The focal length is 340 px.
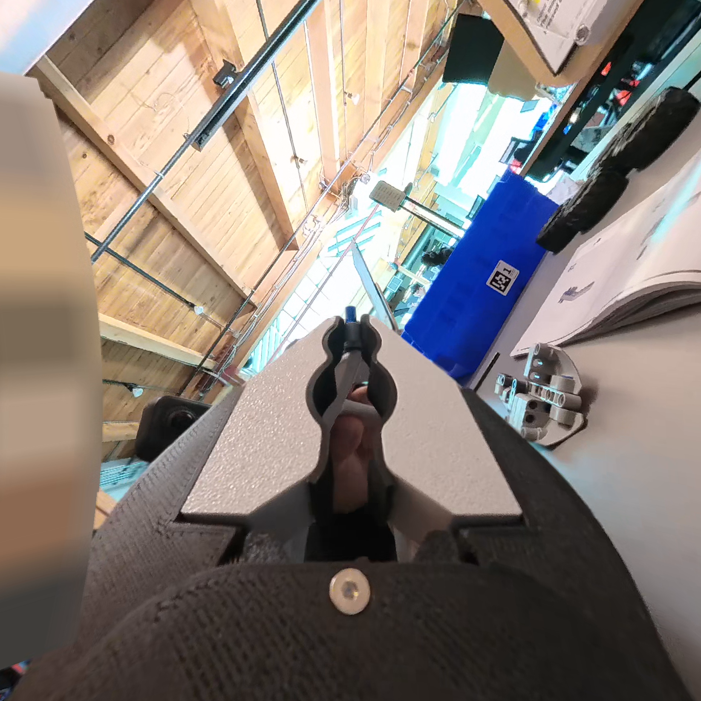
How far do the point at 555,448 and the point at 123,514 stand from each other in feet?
0.603

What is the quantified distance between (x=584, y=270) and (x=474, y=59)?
196.7 cm

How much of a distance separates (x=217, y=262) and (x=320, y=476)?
441.3cm

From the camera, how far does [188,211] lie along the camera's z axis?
362.1cm

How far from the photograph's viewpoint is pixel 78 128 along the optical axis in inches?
91.91

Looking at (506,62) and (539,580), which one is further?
(506,62)

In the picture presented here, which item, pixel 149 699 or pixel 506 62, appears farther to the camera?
pixel 506 62

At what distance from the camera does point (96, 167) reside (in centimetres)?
259.0

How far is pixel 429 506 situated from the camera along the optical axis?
0.215ft

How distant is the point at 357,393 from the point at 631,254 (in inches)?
6.95

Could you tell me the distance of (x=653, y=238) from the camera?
172 mm

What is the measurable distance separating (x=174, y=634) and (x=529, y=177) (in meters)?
2.567

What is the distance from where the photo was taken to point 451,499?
0.066 meters

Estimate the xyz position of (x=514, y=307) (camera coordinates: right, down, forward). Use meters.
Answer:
(0.206, -0.056, 0.431)

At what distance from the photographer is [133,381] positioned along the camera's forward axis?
14.378ft

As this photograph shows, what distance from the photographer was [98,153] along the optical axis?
254.6 centimetres

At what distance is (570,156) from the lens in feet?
6.589

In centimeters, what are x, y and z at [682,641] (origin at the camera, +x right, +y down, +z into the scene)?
(7.9, 6.9, 8.2)

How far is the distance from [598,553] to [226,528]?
64 millimetres

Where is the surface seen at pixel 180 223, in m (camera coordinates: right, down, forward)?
(-1.611, -1.204, 3.247)
